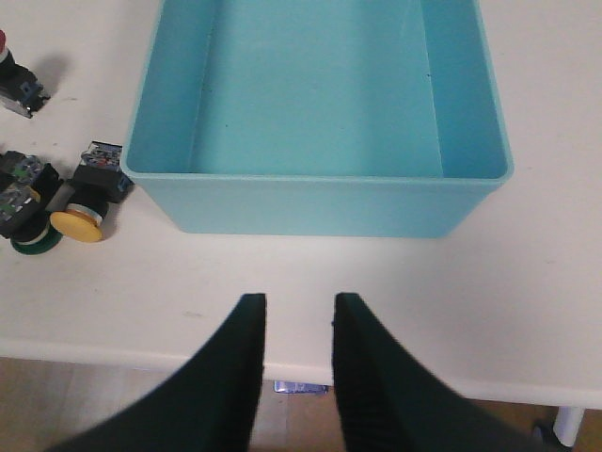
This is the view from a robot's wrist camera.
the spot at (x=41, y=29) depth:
47 centimetres.
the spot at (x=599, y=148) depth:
40 centimetres.
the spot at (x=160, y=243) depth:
36 centimetres.
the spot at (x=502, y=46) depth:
45 centimetres.
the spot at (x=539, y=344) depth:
33 centimetres.
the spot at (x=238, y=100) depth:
42 centimetres.
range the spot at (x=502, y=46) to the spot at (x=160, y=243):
37 centimetres.
